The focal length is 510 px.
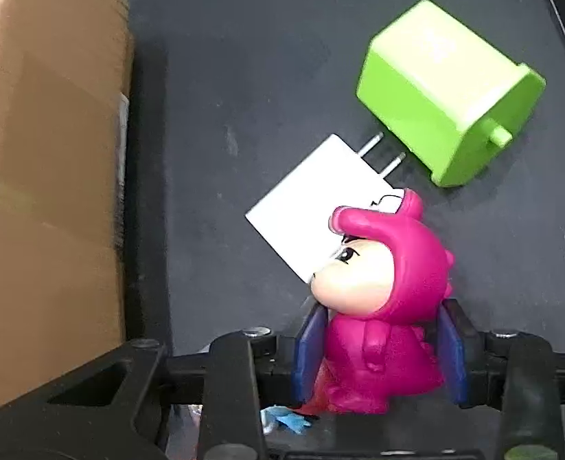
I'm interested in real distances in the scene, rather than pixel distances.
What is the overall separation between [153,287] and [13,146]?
92mm

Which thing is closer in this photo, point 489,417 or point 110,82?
point 489,417

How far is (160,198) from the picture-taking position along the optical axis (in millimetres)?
232

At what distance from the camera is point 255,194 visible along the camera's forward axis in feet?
0.721

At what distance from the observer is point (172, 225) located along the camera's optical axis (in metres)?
0.227

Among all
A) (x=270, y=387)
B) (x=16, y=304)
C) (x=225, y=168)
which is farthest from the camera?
(x=225, y=168)

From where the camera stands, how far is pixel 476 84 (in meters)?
0.154

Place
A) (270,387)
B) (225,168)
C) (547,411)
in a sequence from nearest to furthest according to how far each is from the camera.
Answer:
(547,411) → (270,387) → (225,168)

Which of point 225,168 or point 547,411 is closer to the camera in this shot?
point 547,411

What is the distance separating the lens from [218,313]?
21.0cm

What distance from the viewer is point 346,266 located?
5.17 inches

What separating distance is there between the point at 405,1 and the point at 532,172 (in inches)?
4.05

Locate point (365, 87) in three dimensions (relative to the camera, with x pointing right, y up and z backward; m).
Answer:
(0.030, 0.054, -0.186)

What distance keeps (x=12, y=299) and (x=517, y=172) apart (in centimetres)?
19.1

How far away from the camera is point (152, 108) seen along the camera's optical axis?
247 mm

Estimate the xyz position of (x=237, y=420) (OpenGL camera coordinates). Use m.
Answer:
(-0.007, -0.027, -0.071)

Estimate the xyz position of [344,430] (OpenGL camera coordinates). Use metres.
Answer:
(0.021, -0.077, -0.186)

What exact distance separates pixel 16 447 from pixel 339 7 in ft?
0.750

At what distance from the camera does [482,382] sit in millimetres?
92

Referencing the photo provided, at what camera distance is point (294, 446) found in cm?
18.9

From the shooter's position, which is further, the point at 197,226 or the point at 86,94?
the point at 197,226

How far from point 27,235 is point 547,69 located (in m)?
0.217

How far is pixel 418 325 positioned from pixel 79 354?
0.363ft
